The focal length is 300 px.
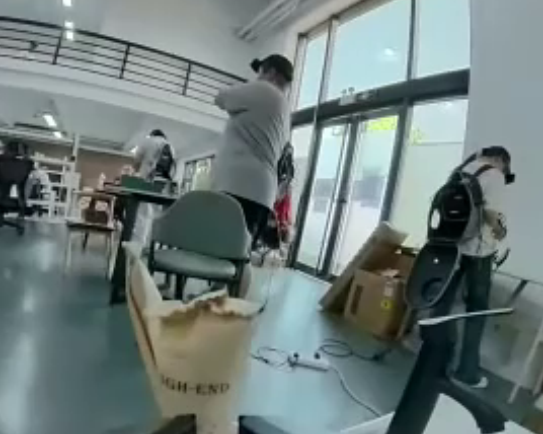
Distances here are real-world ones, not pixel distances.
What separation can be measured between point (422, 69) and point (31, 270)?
4744mm

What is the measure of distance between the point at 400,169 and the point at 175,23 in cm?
528.3

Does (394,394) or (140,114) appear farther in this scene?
(140,114)

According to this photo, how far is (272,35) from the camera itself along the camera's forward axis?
623.1 cm

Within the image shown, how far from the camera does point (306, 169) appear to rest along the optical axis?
5125 millimetres

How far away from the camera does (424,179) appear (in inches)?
137.21

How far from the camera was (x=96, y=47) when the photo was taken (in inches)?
197.30

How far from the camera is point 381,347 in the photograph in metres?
2.12

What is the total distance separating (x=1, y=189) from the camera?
285.8 cm

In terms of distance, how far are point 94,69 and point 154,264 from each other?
5.44 metres

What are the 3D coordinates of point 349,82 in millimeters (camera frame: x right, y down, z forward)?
(1238, -2100, 4715)

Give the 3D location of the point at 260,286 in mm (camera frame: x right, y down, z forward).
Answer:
(-110, 753, 3251)

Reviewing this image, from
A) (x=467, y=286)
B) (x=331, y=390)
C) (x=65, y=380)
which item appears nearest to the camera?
(x=65, y=380)

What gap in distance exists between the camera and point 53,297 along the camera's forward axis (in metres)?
1.59

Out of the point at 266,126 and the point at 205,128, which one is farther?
the point at 205,128

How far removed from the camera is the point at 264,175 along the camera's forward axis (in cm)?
187.1

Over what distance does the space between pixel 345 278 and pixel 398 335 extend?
68.6 centimetres

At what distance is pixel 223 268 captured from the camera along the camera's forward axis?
5.075 ft

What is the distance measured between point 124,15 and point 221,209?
245.52 inches

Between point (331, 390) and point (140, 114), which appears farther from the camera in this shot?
point (140, 114)

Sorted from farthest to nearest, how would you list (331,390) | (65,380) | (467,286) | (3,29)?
(3,29)
(467,286)
(331,390)
(65,380)

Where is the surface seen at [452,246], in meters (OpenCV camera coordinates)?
(1.117, 0.151, 1.794)

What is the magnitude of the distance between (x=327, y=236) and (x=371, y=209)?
0.79 metres
